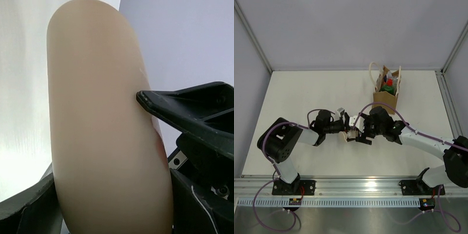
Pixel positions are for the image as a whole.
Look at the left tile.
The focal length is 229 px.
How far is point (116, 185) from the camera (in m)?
0.10
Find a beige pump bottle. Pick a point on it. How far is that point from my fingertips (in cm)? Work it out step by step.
Where the fingertips would meet: pixel (118, 172), depth: about 14.9 cm
Beige pump bottle: pixel (103, 146), depth: about 10.8 cm
Ahead = object depth - fingertip depth = 10.8 - 14.9 = -4.1 cm
Right of the fingertips: about -0.7 cm
Down from the fingertips: about -1.7 cm
Distance = sqrt(ahead^2 + right^2 + down^2) = sqrt((-4.1)^2 + (-0.7)^2 + (-1.7)^2) = 4.5 cm
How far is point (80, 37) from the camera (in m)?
0.13
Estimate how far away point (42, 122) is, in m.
0.29
